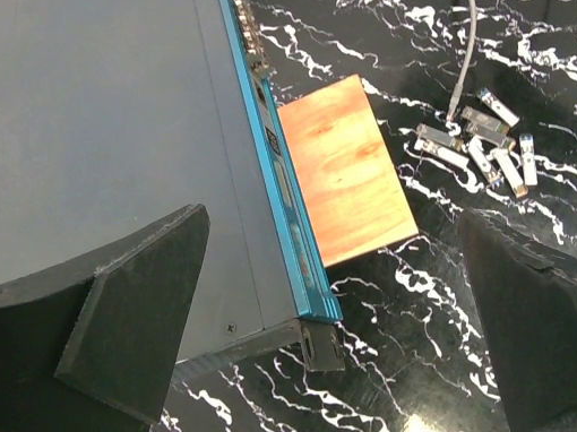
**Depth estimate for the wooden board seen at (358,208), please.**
~52.2 cm

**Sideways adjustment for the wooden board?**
2.3 cm right

